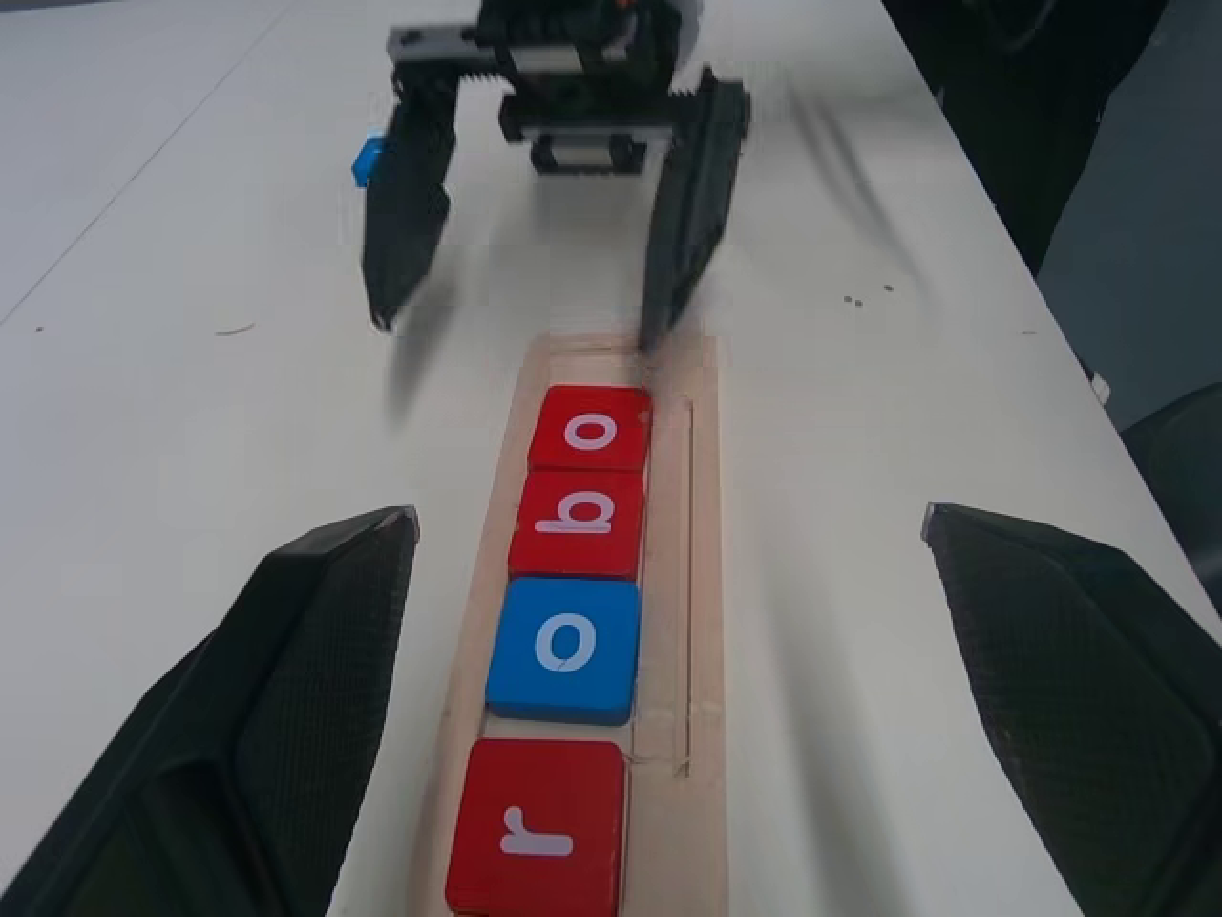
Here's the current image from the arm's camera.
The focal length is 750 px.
In a coordinate system for this image where y increases upward, would the blue block at (x=569, y=631) get a higher y value than the red block at (x=541, y=812)?
yes
Reading the image line by line, starting at the top like a page of text, which of the blue block at (x=569, y=631) or the red block at (x=541, y=812) comes earlier?
the blue block
